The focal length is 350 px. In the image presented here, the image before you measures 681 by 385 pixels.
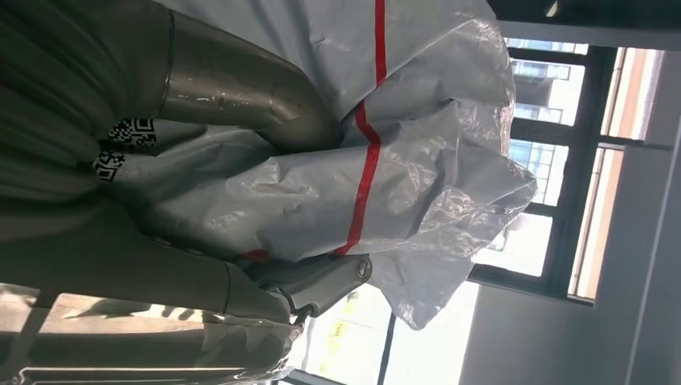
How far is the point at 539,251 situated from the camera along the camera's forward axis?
2.850 m

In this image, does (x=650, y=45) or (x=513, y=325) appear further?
(x=513, y=325)

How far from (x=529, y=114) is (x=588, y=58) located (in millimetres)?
602

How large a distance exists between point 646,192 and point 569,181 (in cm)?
50.9

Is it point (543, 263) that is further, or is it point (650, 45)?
point (543, 263)

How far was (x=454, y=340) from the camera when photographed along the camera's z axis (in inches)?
116.25

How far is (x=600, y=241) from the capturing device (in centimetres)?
270.9

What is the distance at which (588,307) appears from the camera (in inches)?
104.68

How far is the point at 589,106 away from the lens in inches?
108.09

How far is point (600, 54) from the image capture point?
273.7 cm

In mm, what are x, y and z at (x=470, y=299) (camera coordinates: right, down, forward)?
(1116, 872, 2923)

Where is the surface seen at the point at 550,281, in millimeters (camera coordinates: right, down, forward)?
(1723, 695, 2800)

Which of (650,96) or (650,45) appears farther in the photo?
(650,96)

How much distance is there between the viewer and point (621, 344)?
2580 millimetres

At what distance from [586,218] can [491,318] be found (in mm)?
1113

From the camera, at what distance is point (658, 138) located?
2.602 metres

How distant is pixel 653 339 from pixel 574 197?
111.2 cm
